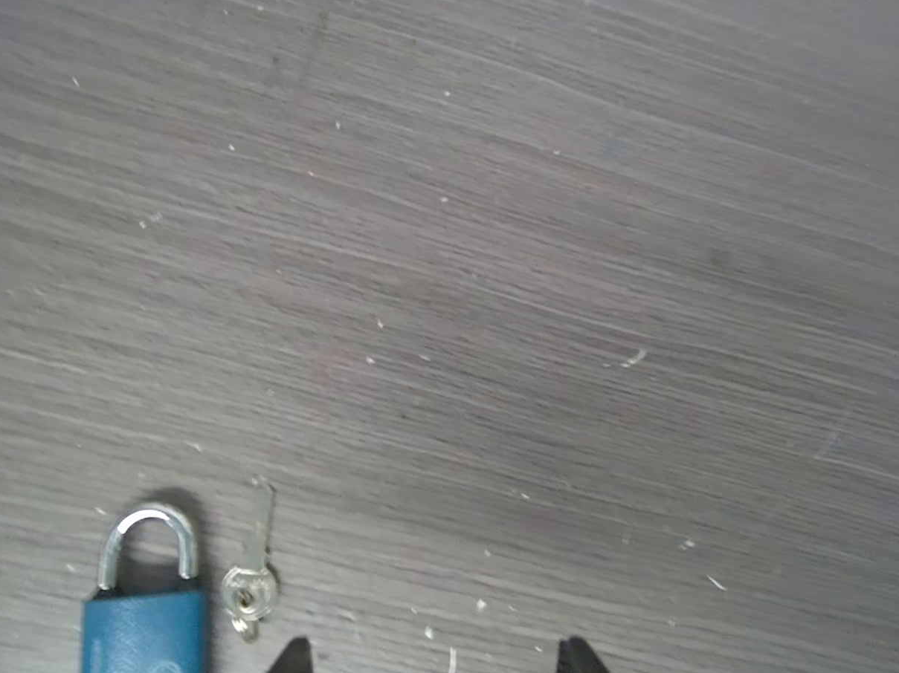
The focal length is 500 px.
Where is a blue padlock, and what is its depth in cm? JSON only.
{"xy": [142, 634], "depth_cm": 16.3}
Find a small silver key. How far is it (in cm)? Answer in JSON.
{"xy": [251, 587], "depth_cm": 18.1}
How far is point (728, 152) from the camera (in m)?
0.23
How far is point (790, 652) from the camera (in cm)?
19.9
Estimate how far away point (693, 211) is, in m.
0.23
